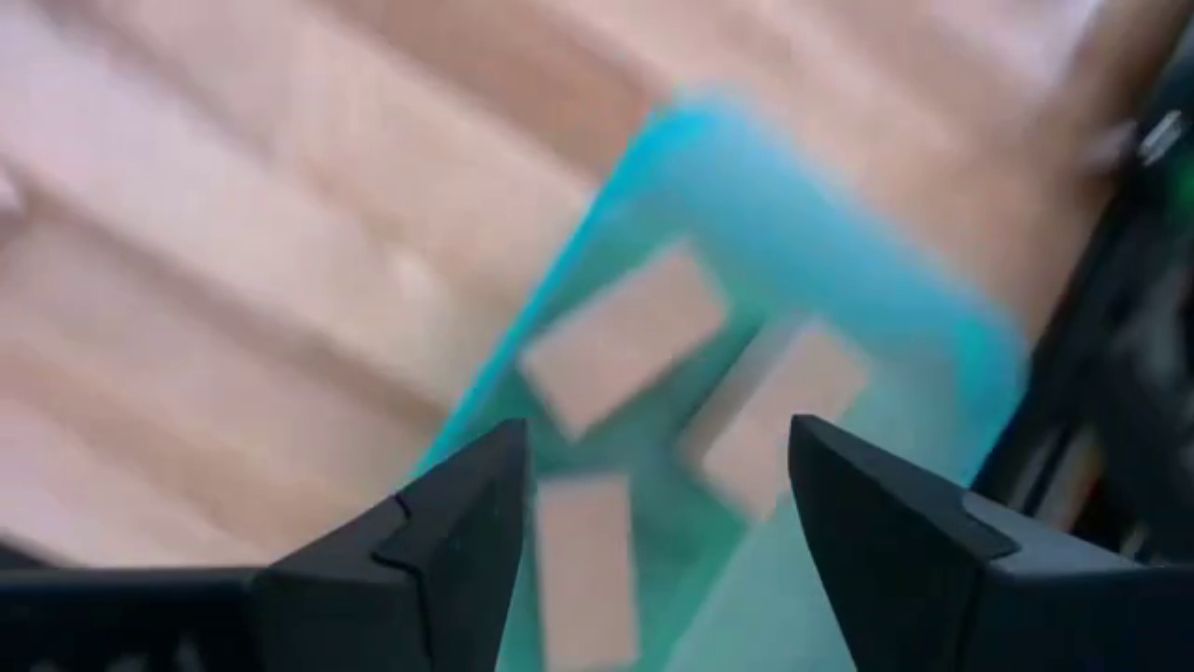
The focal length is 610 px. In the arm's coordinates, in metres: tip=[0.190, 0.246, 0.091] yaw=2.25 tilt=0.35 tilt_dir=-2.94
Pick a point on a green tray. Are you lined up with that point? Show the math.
Green tray: at (877, 301)
Where the gripper would land: (604, 389)
Gap right in the image ≈ 0.112 m
Gap up in the image ≈ 0.027 m
Image right, in the arm's axes = (cos(yaw), sin(yaw)) = (cos(2.25), sin(2.25)) = (-0.628, 0.778)
Image up, in the arm's axes = (-sin(yaw), cos(yaw)) = (-0.778, -0.628)
Move = gap right * image right + gap up * image up = 0.112 * (-0.628, 0.778) + 0.027 * (-0.778, -0.628) = (-0.091, 0.070) m
Goal = tip + move = (0.190, 0.246) + (-0.091, 0.070) = (0.099, 0.316) m
Distance to move = sqrt((-0.091)^2 + 0.070^2) = 0.115 m
Lined up (within 0.02 m)? 0.115 >= 0.02, so no
